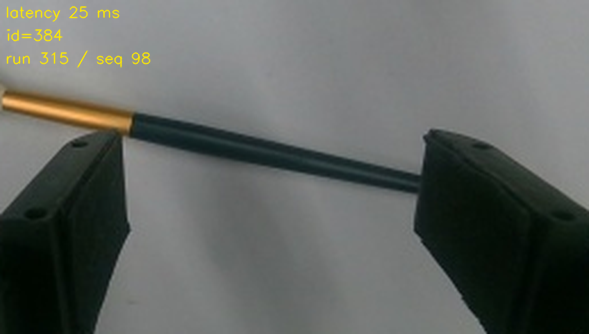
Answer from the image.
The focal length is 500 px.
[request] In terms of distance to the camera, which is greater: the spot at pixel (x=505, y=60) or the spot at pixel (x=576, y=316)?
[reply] The spot at pixel (x=505, y=60).
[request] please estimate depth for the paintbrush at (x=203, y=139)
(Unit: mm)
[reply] 138 mm.
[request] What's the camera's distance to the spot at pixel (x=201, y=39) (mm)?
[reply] 140 mm.
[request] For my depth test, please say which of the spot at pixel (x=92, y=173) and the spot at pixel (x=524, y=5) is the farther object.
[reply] The spot at pixel (x=524, y=5).
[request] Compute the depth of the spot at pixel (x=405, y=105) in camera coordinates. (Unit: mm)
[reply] 156 mm.
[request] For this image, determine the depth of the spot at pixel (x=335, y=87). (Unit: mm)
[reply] 151 mm.
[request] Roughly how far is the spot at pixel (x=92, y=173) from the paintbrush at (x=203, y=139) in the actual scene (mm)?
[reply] 59 mm.
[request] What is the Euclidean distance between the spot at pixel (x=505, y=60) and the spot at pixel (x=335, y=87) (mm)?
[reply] 55 mm.
